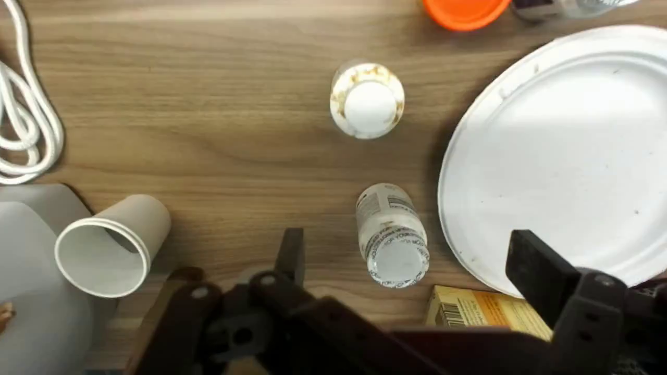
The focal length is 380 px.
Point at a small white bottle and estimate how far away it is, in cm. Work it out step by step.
Location: (392, 233)
Opposite edges: (358, 240), (425, 230)
Size in pixels = sqrt((425 - 358)^2 + (240 - 230)^2) = 68 px
True size ≈ 4.3 cm
Distance = focal length * true size / size in pixels = 380 * 4.3 / 68 = 24.0 cm
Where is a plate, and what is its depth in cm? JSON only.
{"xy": [554, 163], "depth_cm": 29.8}
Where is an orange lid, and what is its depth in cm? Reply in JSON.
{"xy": [461, 14], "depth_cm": 20.7}
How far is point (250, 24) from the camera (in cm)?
26.5
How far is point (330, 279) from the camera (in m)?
0.343
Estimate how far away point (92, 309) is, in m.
0.300
